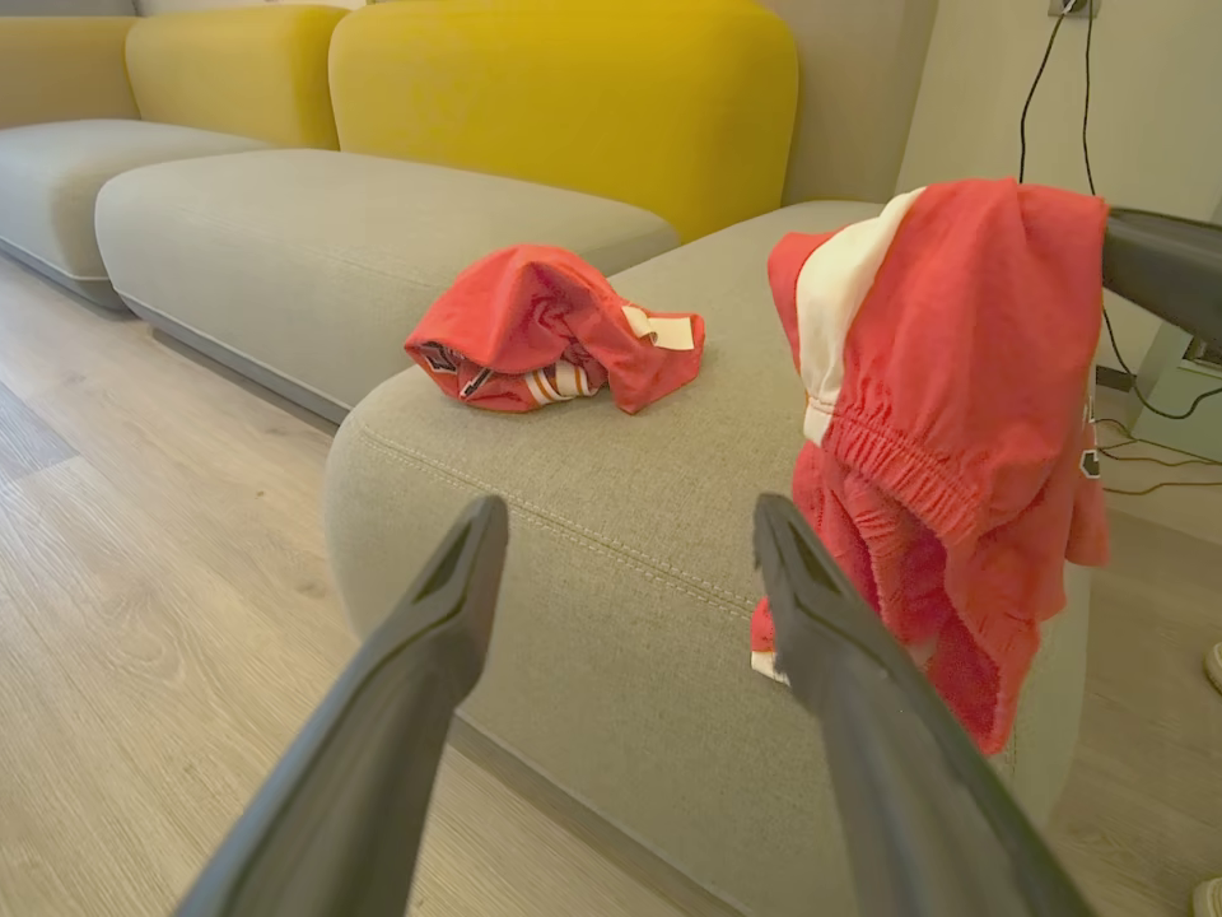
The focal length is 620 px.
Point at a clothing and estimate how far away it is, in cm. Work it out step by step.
Position in the image: (547, 326)
Endpoints: (554, 247), (554, 401)
Size in the image = 401 - 247 = 154 px
Actual size ≈ 10.5 cm
Distance from the camera = focal length × actual size / size in the image = 620 × 10.5 / 154 = 42.3 cm
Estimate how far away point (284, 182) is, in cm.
110.1
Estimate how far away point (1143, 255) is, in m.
0.172
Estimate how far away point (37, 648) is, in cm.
67.8
